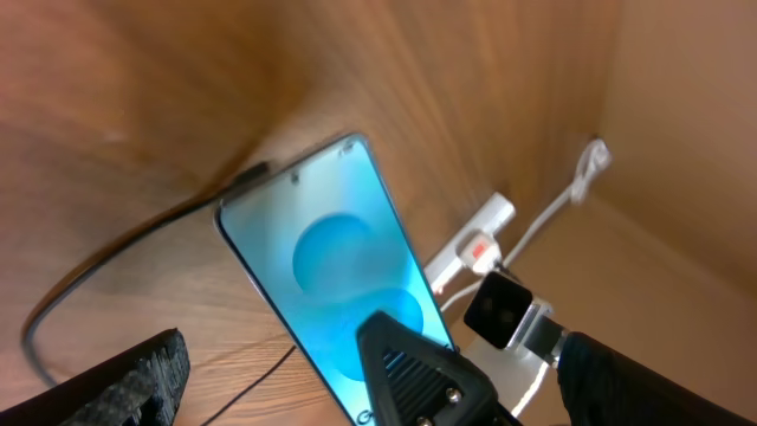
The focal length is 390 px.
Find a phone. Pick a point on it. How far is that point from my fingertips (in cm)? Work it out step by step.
Where the fingertips would meet: at (375, 349), depth: about 9.5 cm
Phone: at (311, 230), depth: about 16.0 cm
Forward = object depth - fingertip depth = 16.0 - 9.5 = 6.5 cm
Right of the fingertips: about -2.7 cm
Down from the fingertips: about -2.7 cm
Straight-line distance = sqrt(forward^2 + right^2 + down^2) = sqrt(6.5^2 + (-2.7)^2 + (-2.7)^2) = 7.5 cm
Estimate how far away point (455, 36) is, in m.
0.271
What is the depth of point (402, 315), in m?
0.193
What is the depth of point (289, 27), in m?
0.189
